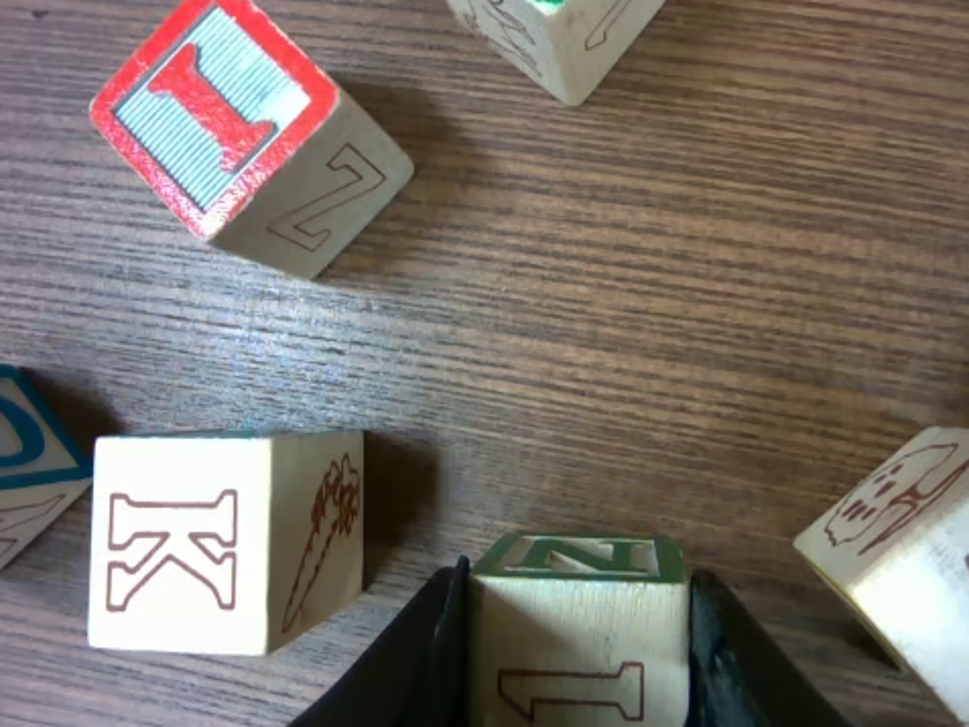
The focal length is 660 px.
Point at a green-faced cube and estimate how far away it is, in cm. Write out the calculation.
Location: (577, 593)
Edge pixels: (472, 630), (687, 630)
Span in the image = 687 - 472 = 215 px
Actual span ≈ 2.7 cm
Distance = focal length * actual span / span in the image = 660 * 2.7 / 215 = 8.3 cm
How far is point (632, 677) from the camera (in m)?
0.08
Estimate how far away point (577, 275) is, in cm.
11.9
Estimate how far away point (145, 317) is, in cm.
12.6
